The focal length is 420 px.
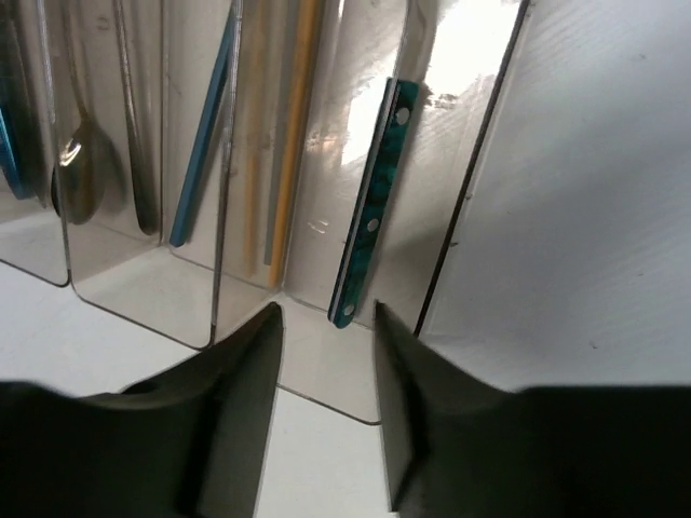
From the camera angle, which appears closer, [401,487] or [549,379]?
[401,487]

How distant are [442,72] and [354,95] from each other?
0.037m

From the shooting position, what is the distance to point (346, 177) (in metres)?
0.194

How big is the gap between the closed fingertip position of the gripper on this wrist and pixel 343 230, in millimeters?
64

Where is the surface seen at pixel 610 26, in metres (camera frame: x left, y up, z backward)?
(-0.090, 0.082, -0.143)

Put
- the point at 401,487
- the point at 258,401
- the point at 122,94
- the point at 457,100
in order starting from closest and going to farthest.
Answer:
the point at 401,487 < the point at 258,401 < the point at 457,100 < the point at 122,94

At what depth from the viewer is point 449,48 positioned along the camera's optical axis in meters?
0.161

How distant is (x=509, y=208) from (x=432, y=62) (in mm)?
66

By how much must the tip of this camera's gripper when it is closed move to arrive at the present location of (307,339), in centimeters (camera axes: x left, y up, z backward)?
(1.5, -2.5, -8.7)

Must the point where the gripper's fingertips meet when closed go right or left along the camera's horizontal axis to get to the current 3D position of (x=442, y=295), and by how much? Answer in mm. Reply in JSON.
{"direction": "right", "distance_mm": 52}

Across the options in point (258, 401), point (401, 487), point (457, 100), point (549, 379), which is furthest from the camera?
point (549, 379)

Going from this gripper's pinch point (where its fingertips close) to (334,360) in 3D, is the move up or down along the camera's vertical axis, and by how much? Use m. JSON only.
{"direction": "down", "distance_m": 0.036}

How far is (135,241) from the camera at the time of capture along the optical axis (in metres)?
0.253

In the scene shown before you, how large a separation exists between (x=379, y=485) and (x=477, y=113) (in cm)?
21.7

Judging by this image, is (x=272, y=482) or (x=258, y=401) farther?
(x=272, y=482)

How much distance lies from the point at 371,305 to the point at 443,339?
39 mm

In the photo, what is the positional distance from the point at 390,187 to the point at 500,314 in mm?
77

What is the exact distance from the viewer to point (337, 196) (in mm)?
198

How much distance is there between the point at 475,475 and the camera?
0.046 meters

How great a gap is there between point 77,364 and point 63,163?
0.171 m

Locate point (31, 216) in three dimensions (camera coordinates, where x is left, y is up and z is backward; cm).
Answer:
(19.7, 3.1, -26.2)

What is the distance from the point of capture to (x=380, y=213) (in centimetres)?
18.6

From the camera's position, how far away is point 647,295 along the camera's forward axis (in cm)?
16.8

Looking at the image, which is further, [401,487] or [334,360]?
[334,360]

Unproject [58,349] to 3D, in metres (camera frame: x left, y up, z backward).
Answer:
(0.223, -0.065, -0.324)

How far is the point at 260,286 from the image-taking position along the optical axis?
232mm

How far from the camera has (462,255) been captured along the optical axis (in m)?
0.189
